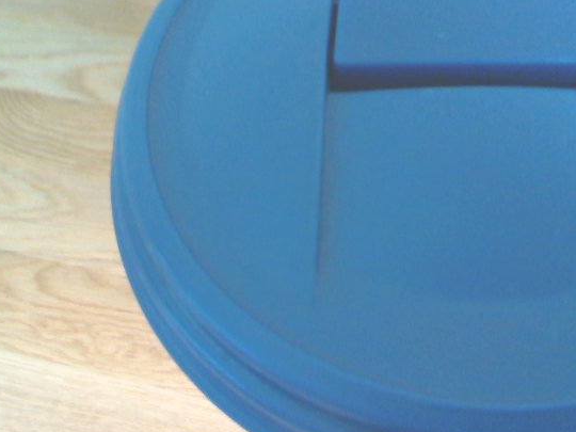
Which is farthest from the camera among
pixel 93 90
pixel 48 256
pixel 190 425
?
pixel 93 90

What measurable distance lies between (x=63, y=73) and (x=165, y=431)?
0.225m

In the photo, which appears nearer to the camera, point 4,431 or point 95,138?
point 4,431

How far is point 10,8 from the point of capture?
0.422m

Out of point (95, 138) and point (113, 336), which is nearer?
point (113, 336)

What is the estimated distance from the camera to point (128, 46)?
404mm

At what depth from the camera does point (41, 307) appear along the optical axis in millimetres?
330

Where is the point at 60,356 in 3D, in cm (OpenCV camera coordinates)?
(-11.2, 6.9, 31.8)

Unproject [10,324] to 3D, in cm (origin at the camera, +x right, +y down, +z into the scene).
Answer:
(-14.0, 5.5, 32.7)

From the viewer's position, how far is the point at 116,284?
33.3 cm

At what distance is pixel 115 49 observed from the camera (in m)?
0.402

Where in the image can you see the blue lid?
(397,232)

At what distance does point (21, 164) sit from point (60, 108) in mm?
42

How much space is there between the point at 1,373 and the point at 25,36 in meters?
0.214

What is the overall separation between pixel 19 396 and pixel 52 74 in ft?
0.635

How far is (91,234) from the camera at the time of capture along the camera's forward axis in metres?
0.347

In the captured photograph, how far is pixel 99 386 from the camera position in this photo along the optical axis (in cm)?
31.1

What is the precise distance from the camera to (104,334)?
1.056ft
